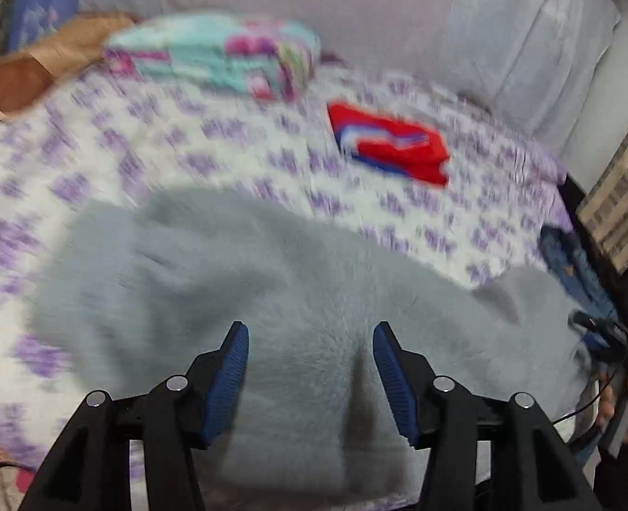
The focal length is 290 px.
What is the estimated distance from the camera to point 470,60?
0.643 m

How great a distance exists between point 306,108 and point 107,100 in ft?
1.167

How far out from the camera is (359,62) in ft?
2.430

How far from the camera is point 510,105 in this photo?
72.0cm

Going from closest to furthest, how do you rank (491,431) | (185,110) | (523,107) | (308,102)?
(491,431) → (185,110) → (308,102) → (523,107)

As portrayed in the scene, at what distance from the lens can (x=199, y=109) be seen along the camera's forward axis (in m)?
0.372

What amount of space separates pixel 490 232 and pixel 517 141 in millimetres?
611

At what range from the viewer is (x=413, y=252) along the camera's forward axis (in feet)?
1.067

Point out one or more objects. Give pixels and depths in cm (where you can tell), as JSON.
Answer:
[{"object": "purple-flowered sheet", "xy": [228, 153], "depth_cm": 31.6}, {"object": "folded turquoise blanket", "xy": [219, 59], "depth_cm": 41.4}, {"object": "grey fleece pants", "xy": [266, 288]}, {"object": "folded red garment", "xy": [387, 148], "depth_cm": 43.9}]

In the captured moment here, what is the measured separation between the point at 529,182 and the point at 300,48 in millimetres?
830

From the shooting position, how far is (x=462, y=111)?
727 millimetres

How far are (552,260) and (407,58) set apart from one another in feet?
2.277

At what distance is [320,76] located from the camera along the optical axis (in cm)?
69.2

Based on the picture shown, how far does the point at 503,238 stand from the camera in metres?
0.458

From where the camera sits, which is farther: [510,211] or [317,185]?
[510,211]

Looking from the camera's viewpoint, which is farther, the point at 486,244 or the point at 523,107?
the point at 523,107

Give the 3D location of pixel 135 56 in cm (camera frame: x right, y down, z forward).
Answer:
(-35.2, -39.9, 38.3)

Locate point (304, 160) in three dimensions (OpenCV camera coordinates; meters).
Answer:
(-0.013, -0.125, 0.362)
